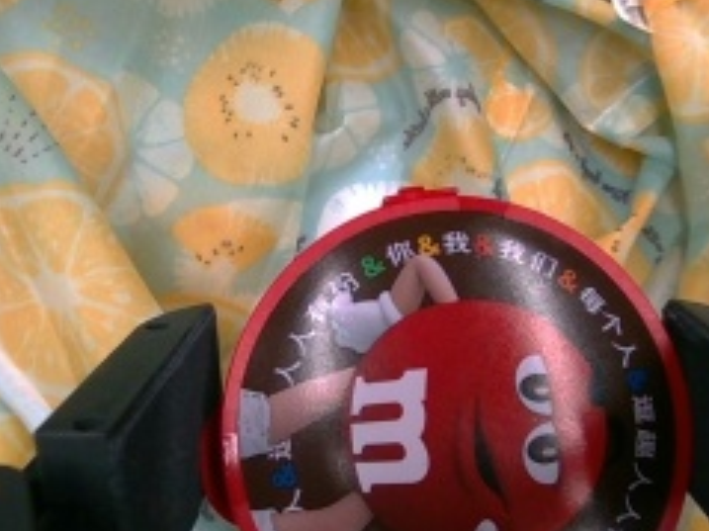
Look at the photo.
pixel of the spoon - Not in frame
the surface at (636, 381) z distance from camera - 8.5 cm
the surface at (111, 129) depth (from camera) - 18.5 cm
